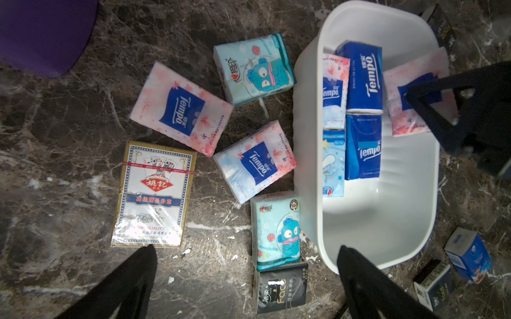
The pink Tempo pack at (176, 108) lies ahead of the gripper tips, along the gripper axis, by 0.09 meters.
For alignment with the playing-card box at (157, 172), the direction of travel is left.
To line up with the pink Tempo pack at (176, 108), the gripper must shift left.
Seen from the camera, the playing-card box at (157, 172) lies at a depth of 0.16 meters.
